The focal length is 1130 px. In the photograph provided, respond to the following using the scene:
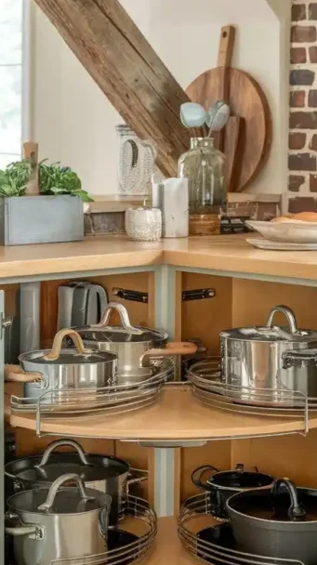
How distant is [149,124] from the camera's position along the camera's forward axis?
3881mm

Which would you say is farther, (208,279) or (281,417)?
(208,279)

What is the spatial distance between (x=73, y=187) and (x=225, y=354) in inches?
30.9

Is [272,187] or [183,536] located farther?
[272,187]

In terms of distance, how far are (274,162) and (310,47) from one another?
1.31 feet

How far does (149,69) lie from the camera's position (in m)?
3.90

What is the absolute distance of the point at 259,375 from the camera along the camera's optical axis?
2.87m

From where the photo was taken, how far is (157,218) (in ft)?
11.1

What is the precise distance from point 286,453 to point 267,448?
0.08 m

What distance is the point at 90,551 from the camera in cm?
285

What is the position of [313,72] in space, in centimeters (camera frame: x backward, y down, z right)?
(-372, -69, 51)

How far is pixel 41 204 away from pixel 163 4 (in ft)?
3.84

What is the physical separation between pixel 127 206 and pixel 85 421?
42.0 inches

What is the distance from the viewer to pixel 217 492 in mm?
3161

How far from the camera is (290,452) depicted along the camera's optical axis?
329cm

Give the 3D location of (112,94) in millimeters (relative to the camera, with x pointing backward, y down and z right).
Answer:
(-3856, -645, -159)

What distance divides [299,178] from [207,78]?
1.63ft

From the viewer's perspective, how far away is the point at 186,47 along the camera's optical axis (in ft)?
13.2

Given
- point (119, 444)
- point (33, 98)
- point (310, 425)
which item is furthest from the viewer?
point (33, 98)

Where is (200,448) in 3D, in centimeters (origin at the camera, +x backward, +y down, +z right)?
(-344, 50, 13)

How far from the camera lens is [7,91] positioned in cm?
566

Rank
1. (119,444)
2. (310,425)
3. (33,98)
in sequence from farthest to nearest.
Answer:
(33,98) > (119,444) > (310,425)
